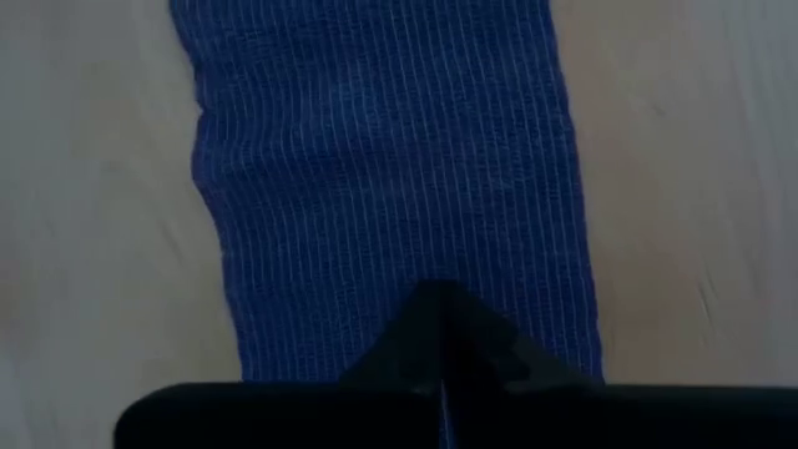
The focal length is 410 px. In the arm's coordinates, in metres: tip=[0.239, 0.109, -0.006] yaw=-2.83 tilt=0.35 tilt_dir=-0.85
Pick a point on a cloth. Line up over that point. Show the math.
Cloth: pixel (387, 164)
Going straight down, the gripper lands at: (442, 294)
Gap right in the image ≈ -0.015 m
Gap up in the image ≈ 0.035 m
Image right, in the arm's axes = (cos(yaw), sin(yaw)) = (cos(-2.83), sin(-2.83)) = (-0.952, -0.307)
Image up, in the arm's axes = (-sin(yaw), cos(yaw)) = (0.307, -0.952)
Move = gap right * image right + gap up * image up = -0.015 * (-0.952, -0.307) + 0.035 * (0.307, -0.952) = (0.025, -0.029) m
New position = tip + move = (0.239, 0.109) + (0.025, -0.029) = (0.264, 0.080) m
Length of the move = sqrt(0.025^2 + (-0.029)^2) = 0.038 m
Lined up before the move (within 0.02 m)? 0.038 >= 0.02, so no
